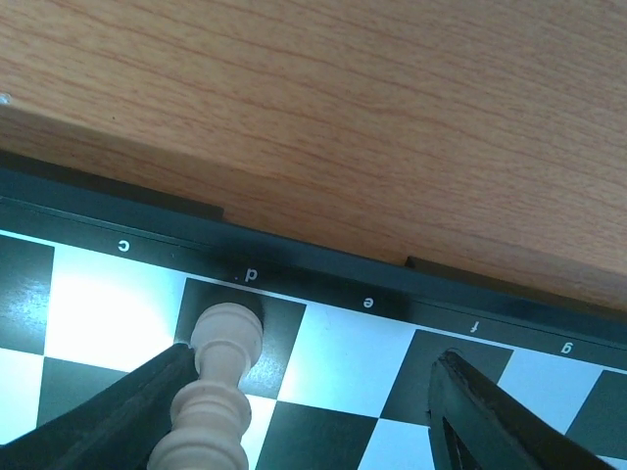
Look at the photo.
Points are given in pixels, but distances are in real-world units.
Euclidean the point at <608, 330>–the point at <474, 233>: 5 centimeters
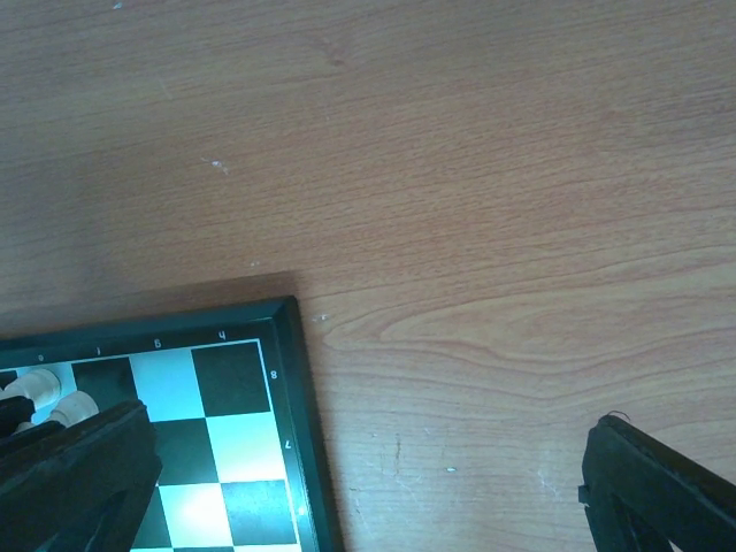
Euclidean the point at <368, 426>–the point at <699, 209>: 16 centimeters
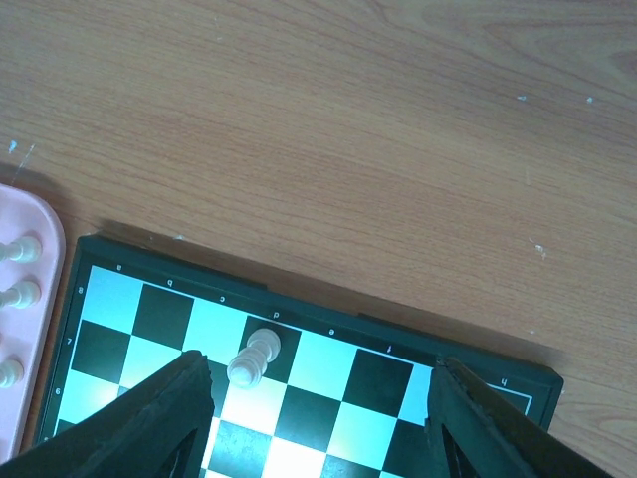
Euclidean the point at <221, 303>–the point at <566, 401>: 20 centimeters
